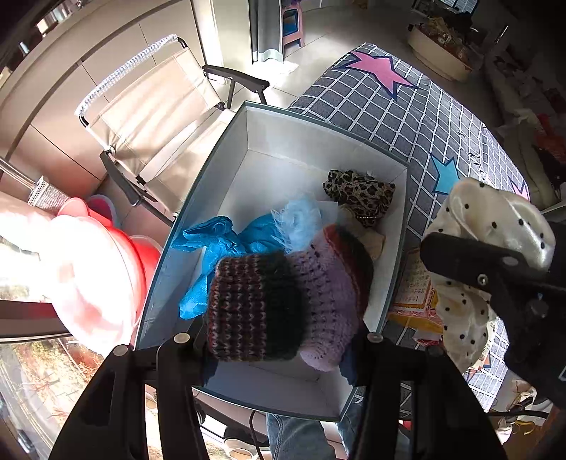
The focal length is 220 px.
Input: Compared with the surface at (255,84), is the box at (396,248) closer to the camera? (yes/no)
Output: yes
